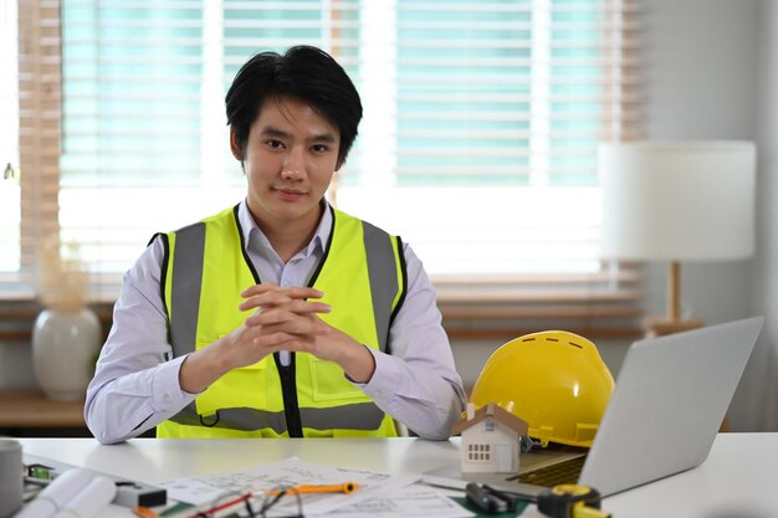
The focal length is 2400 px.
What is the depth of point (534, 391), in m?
3.693
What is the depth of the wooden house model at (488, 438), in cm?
359.3
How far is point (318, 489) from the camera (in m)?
3.491
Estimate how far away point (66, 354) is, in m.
5.057
